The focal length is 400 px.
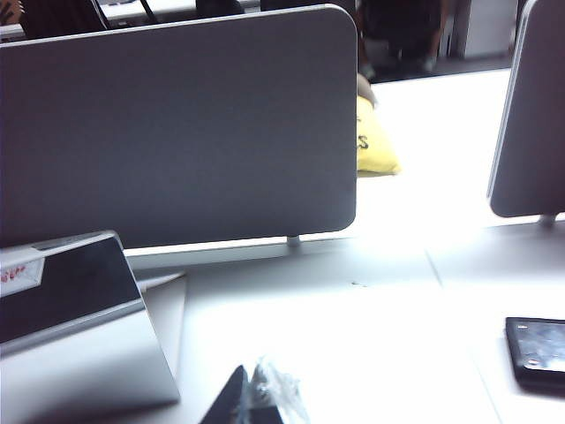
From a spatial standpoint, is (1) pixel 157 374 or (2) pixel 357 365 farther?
(2) pixel 357 365

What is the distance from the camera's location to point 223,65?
1.614 feet

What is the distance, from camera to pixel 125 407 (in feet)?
1.433

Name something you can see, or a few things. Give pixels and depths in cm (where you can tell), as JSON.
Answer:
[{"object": "small upright mirror panel", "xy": [79, 336]}, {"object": "black phone", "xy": [538, 351], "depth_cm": 43.3}]

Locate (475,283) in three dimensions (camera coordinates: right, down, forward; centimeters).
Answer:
(25.8, 10.1, 55.4)

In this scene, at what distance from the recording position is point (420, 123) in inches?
39.34

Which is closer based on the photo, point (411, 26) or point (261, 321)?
point (261, 321)

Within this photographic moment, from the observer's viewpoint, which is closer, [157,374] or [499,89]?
[157,374]

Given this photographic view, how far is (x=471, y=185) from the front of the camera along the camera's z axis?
0.752 metres

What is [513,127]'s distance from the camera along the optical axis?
54.3 cm

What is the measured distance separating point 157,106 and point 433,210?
0.478 m

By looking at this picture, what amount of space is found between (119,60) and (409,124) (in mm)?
721

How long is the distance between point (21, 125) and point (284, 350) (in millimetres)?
451

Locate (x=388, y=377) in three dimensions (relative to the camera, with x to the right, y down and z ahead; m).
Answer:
(0.114, 0.187, 0.452)

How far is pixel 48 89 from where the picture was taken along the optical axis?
507 mm

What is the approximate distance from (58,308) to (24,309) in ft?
0.087

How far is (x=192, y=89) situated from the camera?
0.507 meters

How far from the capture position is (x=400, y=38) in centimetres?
326.4
